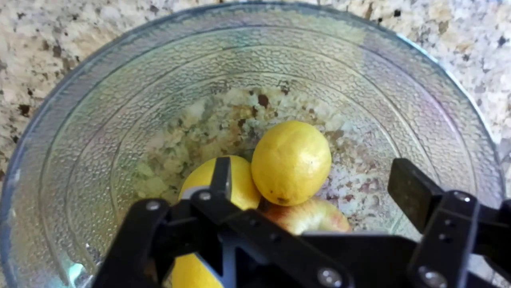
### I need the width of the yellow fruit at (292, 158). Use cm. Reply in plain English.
Measured across, the yellow fruit at (292, 158) comes to 5.3 centimeters.

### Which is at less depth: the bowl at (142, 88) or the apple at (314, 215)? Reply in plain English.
In this photo, of the bowl at (142, 88) and the apple at (314, 215), the one closer to the camera is the bowl.

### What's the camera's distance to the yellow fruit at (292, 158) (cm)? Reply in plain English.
The yellow fruit at (292, 158) sits 19.2 centimeters from the camera.

